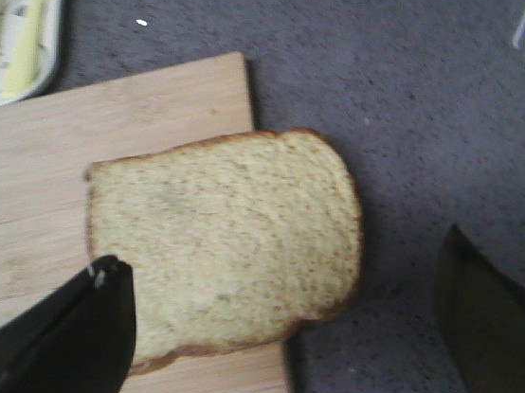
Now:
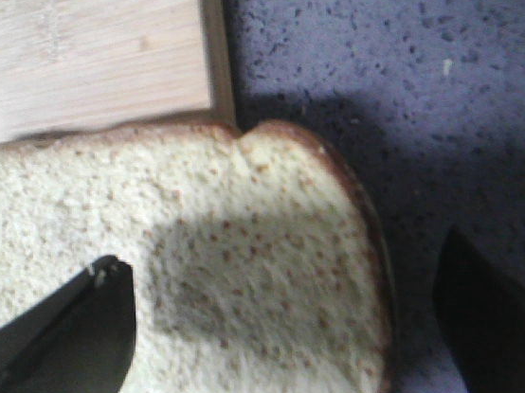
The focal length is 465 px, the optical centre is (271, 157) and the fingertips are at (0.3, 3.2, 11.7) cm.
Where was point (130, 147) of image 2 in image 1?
[218, 145]
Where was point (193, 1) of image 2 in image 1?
[245, 92]
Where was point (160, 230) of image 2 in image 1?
[234, 184]
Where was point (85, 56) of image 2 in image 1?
[173, 120]
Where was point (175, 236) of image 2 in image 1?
[244, 185]
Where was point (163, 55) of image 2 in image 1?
[225, 116]
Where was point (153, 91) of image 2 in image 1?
[220, 131]
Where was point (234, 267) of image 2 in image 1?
[279, 194]
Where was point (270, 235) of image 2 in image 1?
[298, 176]
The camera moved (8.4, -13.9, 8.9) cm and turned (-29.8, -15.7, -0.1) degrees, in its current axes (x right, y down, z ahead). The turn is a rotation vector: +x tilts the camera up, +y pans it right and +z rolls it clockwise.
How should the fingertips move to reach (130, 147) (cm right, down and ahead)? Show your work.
In image 1: (218, 145)
Lens distortion: small
Corrected for the turn = (218, 145) rotated by (29.8, 15.7, 0.1) degrees = (352, -128)
Shift in y = -128 - 147 = -275 px
Pixels from centre = -128 - 157 = -285 px
Depth = (focal length · move down - pixels from centre · move ahead) / shift = (465 · (-13.9) - (-285) · 8.9) / (-275) = (-6463.5 - (-2536.5)) / (-275) = -3927 / (-275) = 14.3 cm
Right of the camera = (x - centre x) · depth / focal length = (130 - 271) · 14.3 / 465 = -4.3 cm
Down from the camera = (y - centre y) · depth / focal length = (147 - 157) · 14.3 / 465 = -0.3 cm
Offset = (right, down, depth) - fingertips = (-4.3, -0.3, 14.3) - (0.3, 3.2, 11.7) = (-4.6, -3.5, 2.6) cm
Would closing now pinch that exact spot? no
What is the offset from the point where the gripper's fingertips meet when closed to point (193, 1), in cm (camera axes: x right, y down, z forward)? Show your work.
In image 1: (245, 92)
Lens distortion: small
Corrected for the turn = (245, 92) rotated by (29.8, 15.7, 0.1) degrees = (388, -211)
Shift in y = -211 - 1 = -212 px
Pixels from centre = -211 - 157 = -368 px
Depth = (focal length · move down - pixels from centre · move ahead) / shift = (465 · (-13.9) - (-368) · 8.9) / (-212) = (-6463.5 - (-3275.2)) / (-212) = -3188.3 / (-212) = 15.0 cm
Right of the camera = (x - centre x) · depth / focal length = (193 - 271) · 15.0 / 465 = -2.5 cm
Down from the camera = (y - centre y) · depth / focal length = (1 - 157) · 15.0 / 465 = -5.0 cm
Offset = (right, down, depth) - fingertips = (-2.5, -5.0, 15.0) - (0.3, 3.2, 11.7) = (-2.8, -8.2, 3.3) cm
Would closing now pinch that exact spot? no
